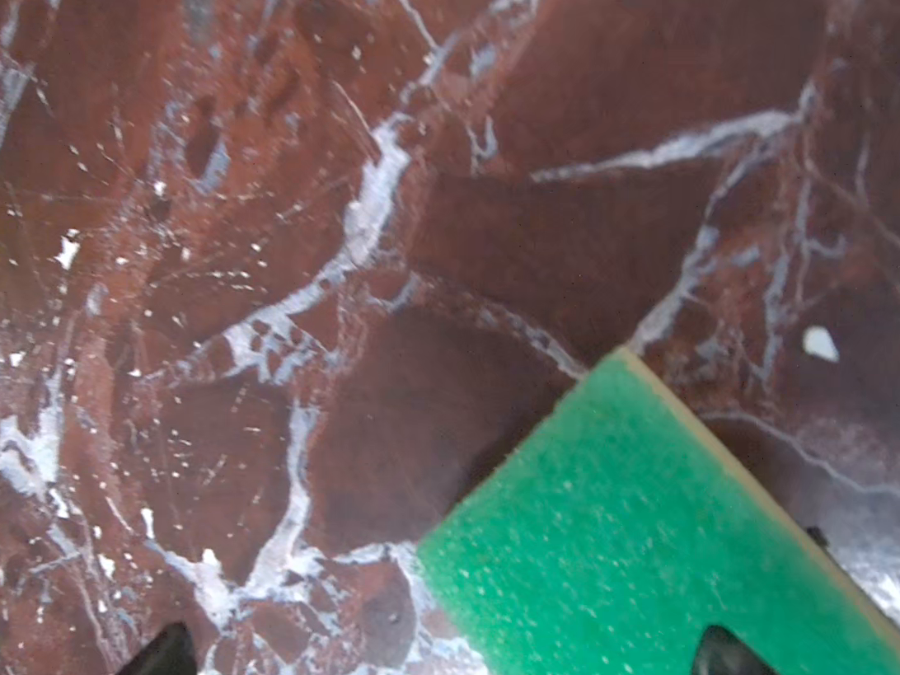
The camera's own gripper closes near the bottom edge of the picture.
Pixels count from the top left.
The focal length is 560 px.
Question: how far sideways is the green sponge from the tool tip
Measure in cm.
Answer: Right 3.7 cm

Question: What lateral correction lines the TCP up with the marble? Measure in cm.
Answer: Left 7.0 cm

Question: How far forward of the tool tip is the green sponge, along the tool axis? Measure in cm.
Answer: About 2.3 cm

